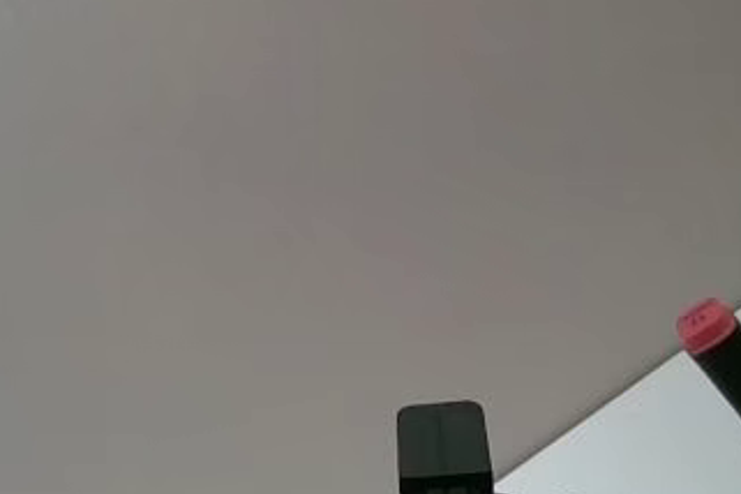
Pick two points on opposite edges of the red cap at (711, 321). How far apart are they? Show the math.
True size ≈ 1.3 cm
Opposite edges: (679, 338), (731, 312)
Apparent size = √((731 − 679)² + (338 − 312)²) = 58 px
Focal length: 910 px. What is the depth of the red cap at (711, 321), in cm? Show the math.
Depth = focal length × true size ÷ apparent size = 910 × 1.3 ÷ 58 = 20.4 cm
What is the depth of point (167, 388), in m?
0.326
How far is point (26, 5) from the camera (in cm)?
28.8
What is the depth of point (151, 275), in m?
0.319
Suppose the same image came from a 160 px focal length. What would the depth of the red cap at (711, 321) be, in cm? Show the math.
Depth = focal length × true size ÷ apparent size = 160 × 1.3 ÷ 58 = 3.6 cm
